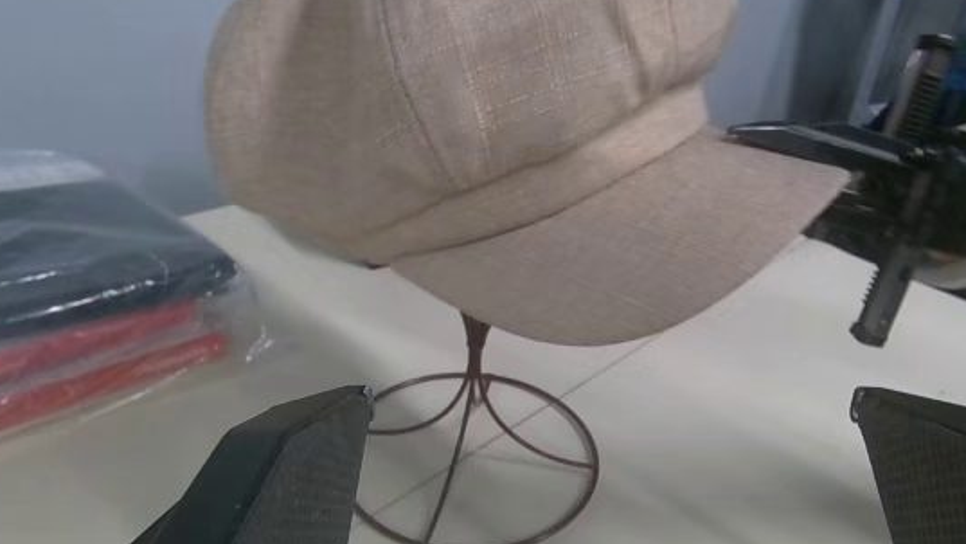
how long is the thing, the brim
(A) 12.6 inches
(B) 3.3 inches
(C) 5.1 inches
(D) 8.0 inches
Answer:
(C)
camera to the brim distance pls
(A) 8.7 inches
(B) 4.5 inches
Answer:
(A)
